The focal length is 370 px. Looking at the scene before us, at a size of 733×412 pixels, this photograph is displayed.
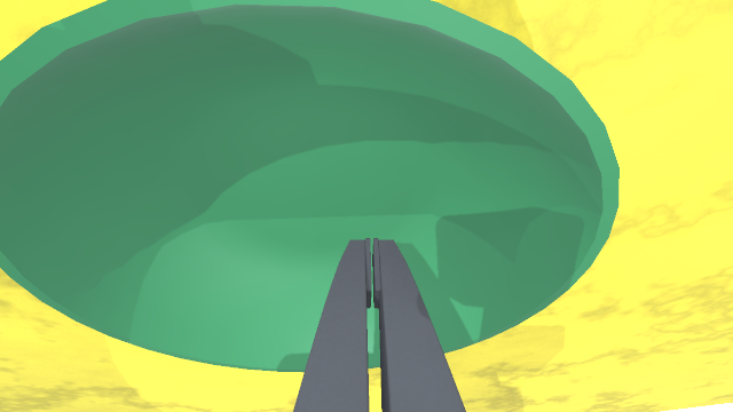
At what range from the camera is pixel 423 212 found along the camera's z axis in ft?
0.400

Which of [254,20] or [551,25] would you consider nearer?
[254,20]

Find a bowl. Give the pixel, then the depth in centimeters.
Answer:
[286,161], 10.2 centimeters

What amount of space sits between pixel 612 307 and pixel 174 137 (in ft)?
0.705

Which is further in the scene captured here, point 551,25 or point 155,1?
point 551,25

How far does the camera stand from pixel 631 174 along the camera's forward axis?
0.119 meters

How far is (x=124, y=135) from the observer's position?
0.272ft

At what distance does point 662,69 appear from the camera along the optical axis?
91 mm

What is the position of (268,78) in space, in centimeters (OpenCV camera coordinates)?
(-2.1, -2.8, 8.1)

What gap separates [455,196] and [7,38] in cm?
11.3

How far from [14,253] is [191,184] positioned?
0.133 ft

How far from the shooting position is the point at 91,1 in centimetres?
7.4

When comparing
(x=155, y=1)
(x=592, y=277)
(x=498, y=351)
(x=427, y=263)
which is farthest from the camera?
(x=498, y=351)

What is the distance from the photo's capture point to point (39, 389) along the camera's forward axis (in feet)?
0.816

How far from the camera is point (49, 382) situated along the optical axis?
239mm

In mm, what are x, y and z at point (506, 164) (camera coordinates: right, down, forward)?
(35, -10, 94)

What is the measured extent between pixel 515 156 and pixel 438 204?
0.035 m

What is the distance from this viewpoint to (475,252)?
12.3cm
